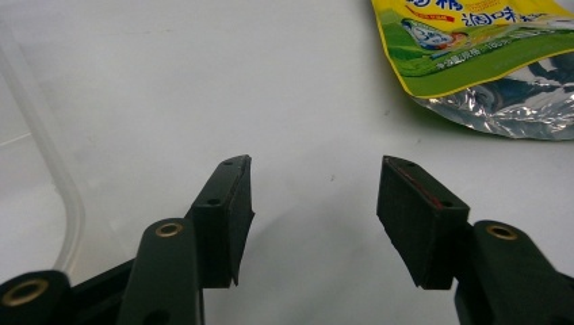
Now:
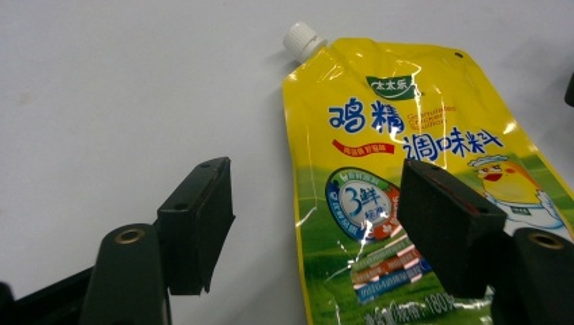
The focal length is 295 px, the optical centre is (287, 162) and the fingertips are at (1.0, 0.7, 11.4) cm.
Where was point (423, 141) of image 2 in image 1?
[478, 17]
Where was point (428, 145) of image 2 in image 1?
[483, 19]
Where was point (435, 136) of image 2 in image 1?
[489, 12]
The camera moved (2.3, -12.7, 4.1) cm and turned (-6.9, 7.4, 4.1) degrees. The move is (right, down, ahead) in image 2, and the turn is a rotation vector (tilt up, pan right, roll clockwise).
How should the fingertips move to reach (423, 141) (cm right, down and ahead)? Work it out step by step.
In image 1: (478, 17)
Lens distortion: small
Corrected for the turn = (478, 17) rotated by (6.9, -7.4, -4.1) degrees = (427, -30)
Shift in y = -30 - 141 = -171 px
Pixels from centre = -30 - 162 = -192 px
Depth = (focal length * move down - pixels from centre * move ahead) / shift = (295 * (-12.7) - (-192) * 4.1) / (-171) = (-3746.5 - (-787.2)) / (-171) = -2959.3 / (-171) = 17.3 cm
Right of the camera = (x - centre x) * depth / focal length = (423 - 287) * 17.3 / 295 = 8.0 cm
Down from the camera = (y - centre y) * depth / focal length = (141 - 162) * 17.3 / 295 = -1.2 cm
Offset = (right, down, depth) - fingertips = (8.0, -1.2, 17.3) - (1.0, 0.7, 11.4) = (7.0, -1.9, 5.9) cm
Would the fingertips close on that exact spot? no
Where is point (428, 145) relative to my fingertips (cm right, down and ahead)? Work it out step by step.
In image 1: (483, 19)
Lens distortion: small
Corrected for the turn = (483, 19) rotated by (6.9, -7.4, -4.1) degrees = (432, -28)
Shift in y = -28 - 145 = -173 px
Pixels from centre = -28 - 162 = -190 px
Depth = (focal length * move down - pixels from centre * move ahead) / shift = (295 * (-12.7) - (-190) * 4.1) / (-173) = (-3746.5 - (-779)) / (-173) = -2967.5 / (-173) = 17.2 cm
Right of the camera = (x - centre x) * depth / focal length = (428 - 287) * 17.2 / 295 = 8.2 cm
Down from the camera = (y - centre y) * depth / focal length = (145 - 162) * 17.2 / 295 = -1.0 cm
Offset = (right, down, depth) - fingertips = (8.2, -1.0, 17.2) - (1.0, 0.7, 11.4) = (7.2, -1.7, 5.8) cm
Would the fingertips close on that exact spot? no
